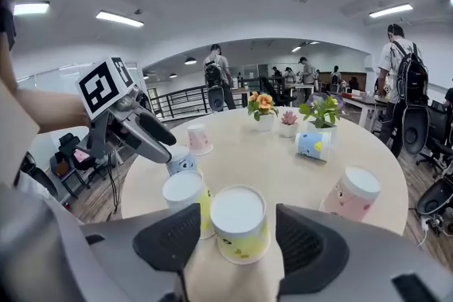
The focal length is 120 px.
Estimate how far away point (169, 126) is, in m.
3.49
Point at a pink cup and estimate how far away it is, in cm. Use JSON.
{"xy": [199, 144], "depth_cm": 34.2}
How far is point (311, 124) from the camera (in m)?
0.31
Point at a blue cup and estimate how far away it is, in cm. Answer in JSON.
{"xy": [310, 144], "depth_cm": 25.3}
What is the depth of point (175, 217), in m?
0.07
